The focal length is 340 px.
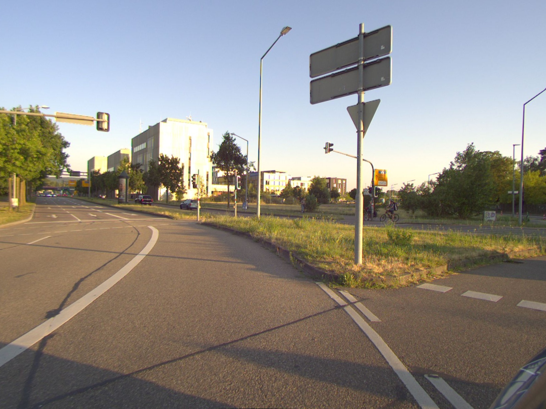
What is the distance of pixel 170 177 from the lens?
75.5 m

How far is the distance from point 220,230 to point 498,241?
1102 cm

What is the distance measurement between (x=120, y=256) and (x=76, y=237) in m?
5.56

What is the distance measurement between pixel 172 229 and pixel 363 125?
11.8 m

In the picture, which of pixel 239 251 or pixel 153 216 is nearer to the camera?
pixel 239 251

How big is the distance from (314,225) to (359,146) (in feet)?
30.9

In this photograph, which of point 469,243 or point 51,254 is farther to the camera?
point 469,243

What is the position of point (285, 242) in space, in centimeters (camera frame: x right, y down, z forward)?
(38, 112, 1052)

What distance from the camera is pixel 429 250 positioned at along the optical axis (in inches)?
359

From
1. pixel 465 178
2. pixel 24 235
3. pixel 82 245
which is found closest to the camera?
pixel 82 245

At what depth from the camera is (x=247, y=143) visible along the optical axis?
153 ft

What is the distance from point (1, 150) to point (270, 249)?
2769 cm

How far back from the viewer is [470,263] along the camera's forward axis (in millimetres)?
8433

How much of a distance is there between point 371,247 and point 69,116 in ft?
52.0

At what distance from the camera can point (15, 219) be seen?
2080cm

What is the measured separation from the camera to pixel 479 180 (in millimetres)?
35065

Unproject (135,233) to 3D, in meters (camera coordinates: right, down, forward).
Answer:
(-6.08, 1.23, 14.72)

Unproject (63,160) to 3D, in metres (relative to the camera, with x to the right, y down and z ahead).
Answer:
(-35.79, -7.24, 56.39)

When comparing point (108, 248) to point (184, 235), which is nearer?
point (108, 248)

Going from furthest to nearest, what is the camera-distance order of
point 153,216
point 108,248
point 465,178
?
point 465,178, point 153,216, point 108,248

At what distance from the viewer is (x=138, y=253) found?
31.3 ft

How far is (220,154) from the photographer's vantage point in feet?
157

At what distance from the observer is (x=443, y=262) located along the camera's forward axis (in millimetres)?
7744
